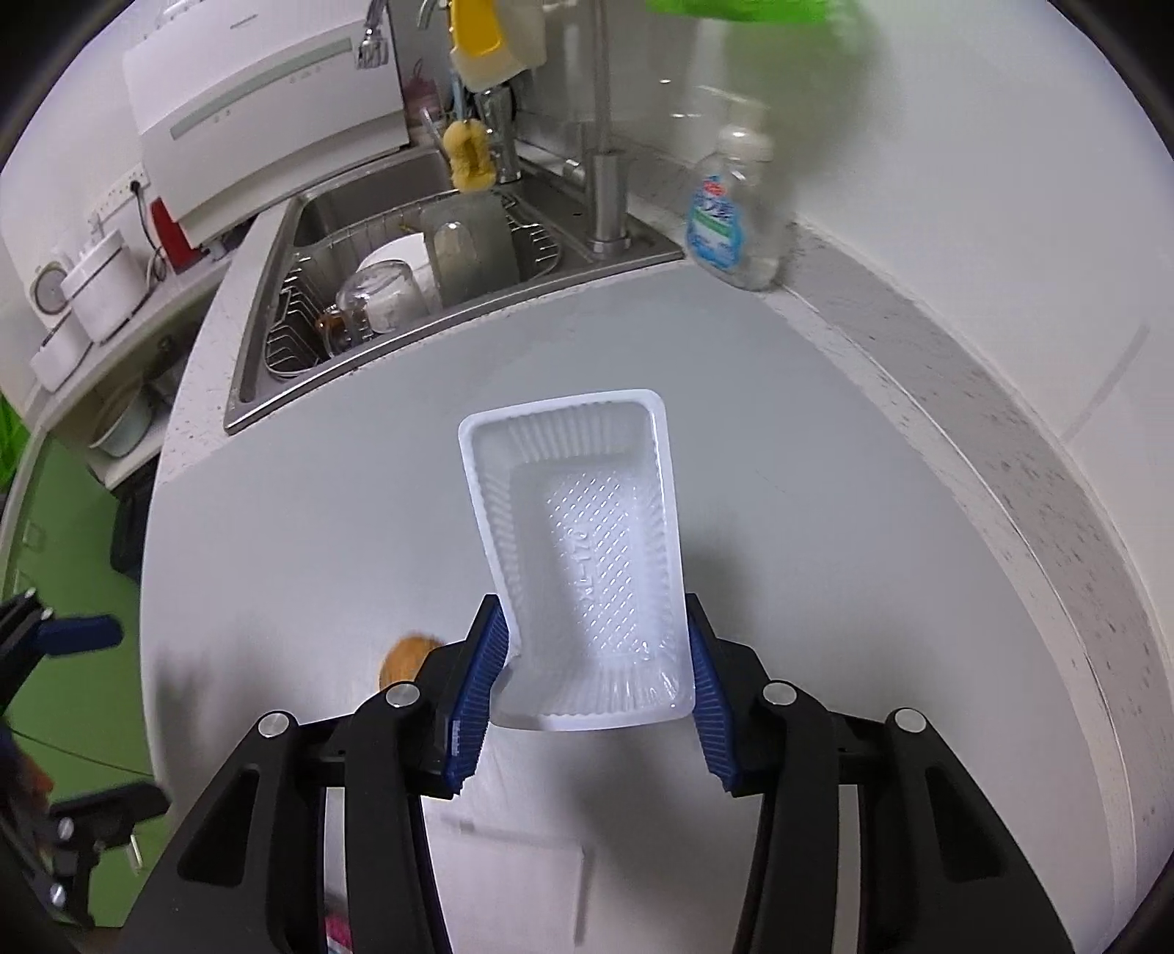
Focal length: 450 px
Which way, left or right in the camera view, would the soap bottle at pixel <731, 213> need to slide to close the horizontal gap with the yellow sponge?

Left

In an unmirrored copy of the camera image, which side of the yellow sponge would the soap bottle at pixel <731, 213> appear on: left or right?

Right

